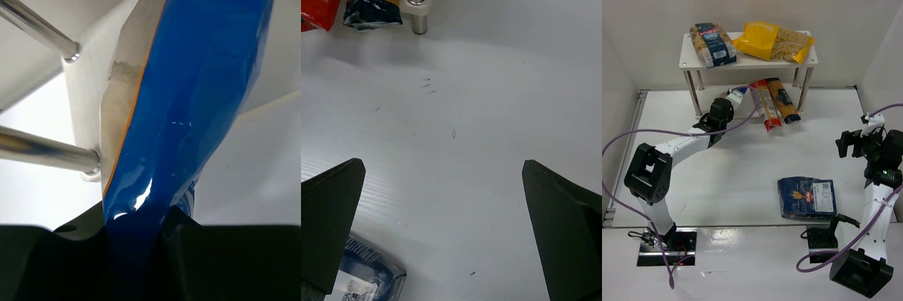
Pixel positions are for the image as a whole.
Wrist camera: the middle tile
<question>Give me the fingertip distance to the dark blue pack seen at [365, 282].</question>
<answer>around 19.0 cm</answer>
